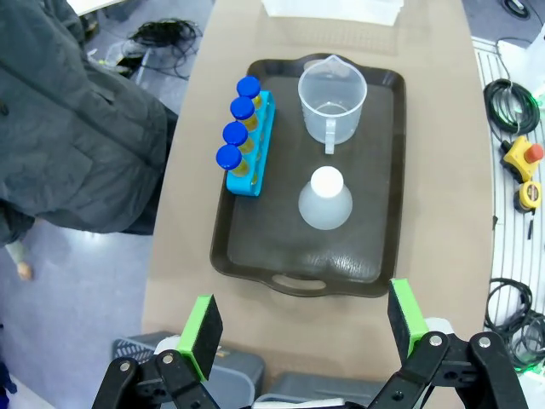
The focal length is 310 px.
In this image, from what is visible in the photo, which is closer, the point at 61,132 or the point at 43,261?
the point at 61,132

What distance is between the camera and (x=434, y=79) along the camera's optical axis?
0.51 metres

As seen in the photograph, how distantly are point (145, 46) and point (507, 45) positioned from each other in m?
1.89

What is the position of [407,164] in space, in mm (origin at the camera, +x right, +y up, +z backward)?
(225, 77, -487)

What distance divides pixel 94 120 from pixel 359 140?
1.545 ft

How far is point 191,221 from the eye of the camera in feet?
1.73

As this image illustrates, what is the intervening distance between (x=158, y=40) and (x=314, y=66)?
5.528ft

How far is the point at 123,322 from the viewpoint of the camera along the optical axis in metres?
1.46

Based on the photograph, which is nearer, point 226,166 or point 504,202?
point 226,166

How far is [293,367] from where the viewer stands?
1.496 ft

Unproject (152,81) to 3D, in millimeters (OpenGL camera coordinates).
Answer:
(-717, 757, -1627)

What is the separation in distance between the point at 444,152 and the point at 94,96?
2.062ft

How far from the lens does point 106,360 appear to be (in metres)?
1.43

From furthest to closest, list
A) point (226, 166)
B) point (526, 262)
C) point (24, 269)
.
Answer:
1. point (24, 269)
2. point (526, 262)
3. point (226, 166)

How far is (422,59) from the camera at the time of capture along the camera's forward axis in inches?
20.29

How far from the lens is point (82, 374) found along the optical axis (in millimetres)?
1442

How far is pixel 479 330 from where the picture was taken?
417mm

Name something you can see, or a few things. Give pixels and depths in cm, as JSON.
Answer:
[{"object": "blue rack", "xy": [263, 131], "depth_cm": 49.7}]
